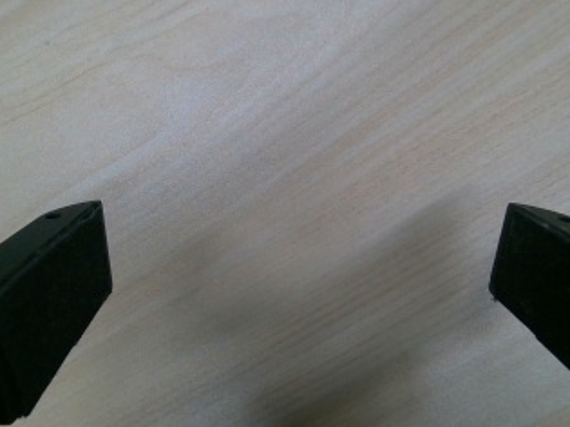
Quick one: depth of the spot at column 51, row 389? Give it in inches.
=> 4.6 in
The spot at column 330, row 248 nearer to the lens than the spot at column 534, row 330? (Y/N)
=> N
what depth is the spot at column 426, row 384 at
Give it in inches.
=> 4.3 in
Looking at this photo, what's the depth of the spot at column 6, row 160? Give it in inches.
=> 4.7 in
